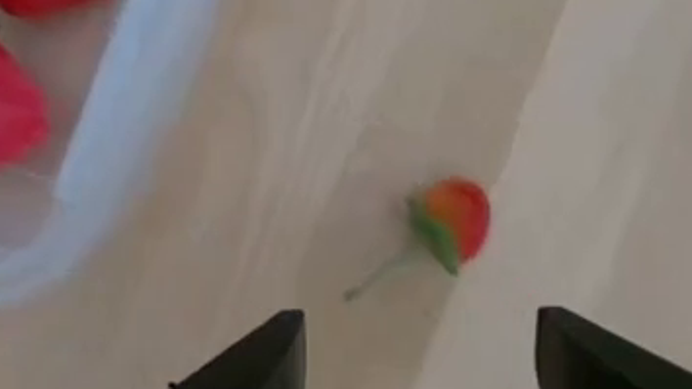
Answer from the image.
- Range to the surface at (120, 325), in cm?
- about 19.6 cm
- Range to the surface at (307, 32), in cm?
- about 20.6 cm
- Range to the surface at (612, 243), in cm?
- about 20.9 cm
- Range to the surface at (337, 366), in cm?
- about 20.0 cm
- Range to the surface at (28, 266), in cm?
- about 19.5 cm
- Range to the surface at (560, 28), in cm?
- about 21.3 cm
